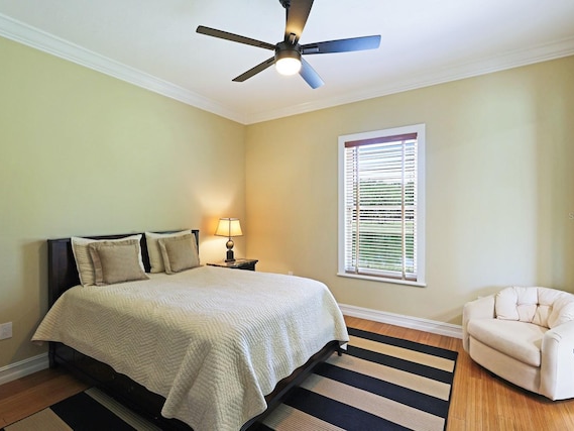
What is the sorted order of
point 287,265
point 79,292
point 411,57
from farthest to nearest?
point 287,265
point 411,57
point 79,292

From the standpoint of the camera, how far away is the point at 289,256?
435 cm

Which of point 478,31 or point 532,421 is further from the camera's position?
point 478,31

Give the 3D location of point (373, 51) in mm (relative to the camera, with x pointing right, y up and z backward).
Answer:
(815, 1536, -2805)

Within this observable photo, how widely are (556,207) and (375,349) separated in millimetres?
2122

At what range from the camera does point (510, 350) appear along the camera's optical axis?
2.21 metres

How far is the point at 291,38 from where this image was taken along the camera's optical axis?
192 centimetres

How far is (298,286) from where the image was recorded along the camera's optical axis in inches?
101

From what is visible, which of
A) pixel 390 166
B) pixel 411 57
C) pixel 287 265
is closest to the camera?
pixel 411 57

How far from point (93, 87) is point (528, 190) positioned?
4303 millimetres

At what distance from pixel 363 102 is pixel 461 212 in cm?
173

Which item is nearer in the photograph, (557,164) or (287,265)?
(557,164)

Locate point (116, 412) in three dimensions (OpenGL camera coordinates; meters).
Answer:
(-1.15, -1.33, -2.01)

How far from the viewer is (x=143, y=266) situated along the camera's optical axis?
3177 millimetres

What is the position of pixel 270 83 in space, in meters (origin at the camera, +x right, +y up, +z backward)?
(-0.19, 1.55, -3.49)

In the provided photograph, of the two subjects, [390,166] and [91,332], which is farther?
[390,166]

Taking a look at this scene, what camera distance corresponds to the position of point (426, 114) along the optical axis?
3.33 m

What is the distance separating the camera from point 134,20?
235 cm

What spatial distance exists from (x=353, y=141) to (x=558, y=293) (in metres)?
2.51

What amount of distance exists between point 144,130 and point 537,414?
420cm

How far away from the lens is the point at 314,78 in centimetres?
238

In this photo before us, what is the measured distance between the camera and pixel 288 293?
2.37 metres

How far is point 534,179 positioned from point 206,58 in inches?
132
